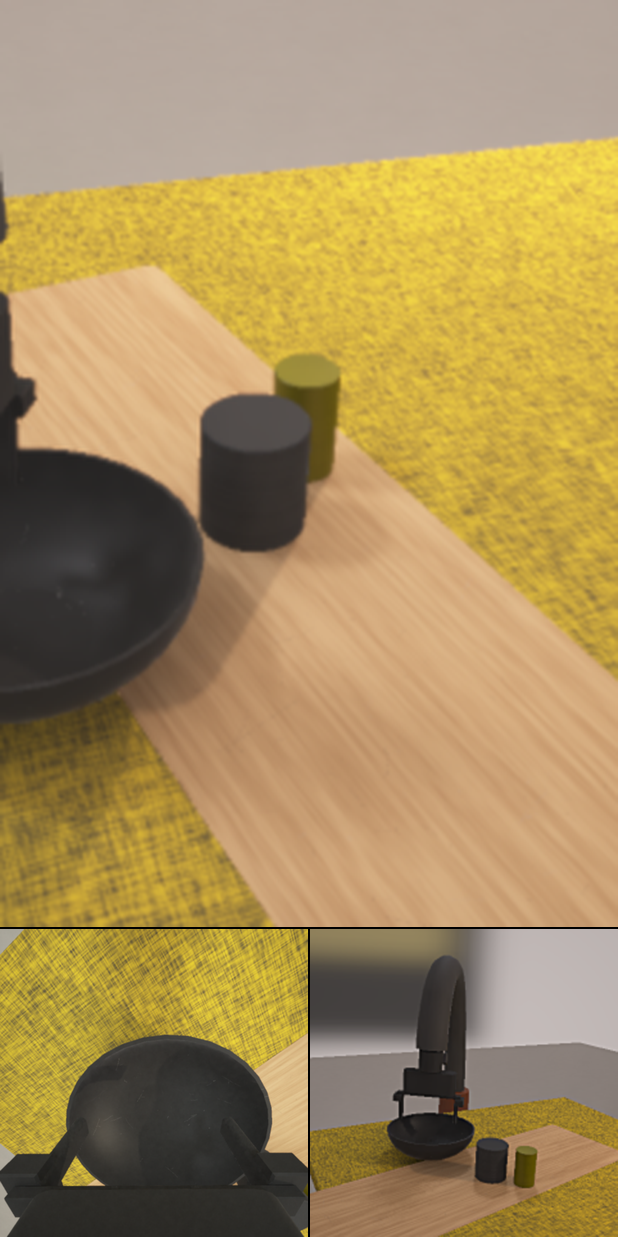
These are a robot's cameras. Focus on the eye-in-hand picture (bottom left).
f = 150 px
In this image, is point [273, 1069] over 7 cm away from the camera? Yes.
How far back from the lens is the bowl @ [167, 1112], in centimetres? Roughly 18.4 cm.
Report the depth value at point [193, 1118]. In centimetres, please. Roughly 18.5 cm.
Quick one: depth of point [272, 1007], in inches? Roughly 5.6 in.
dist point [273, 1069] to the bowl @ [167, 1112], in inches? Roughly 4.9 in.
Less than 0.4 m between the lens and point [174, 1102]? Yes.
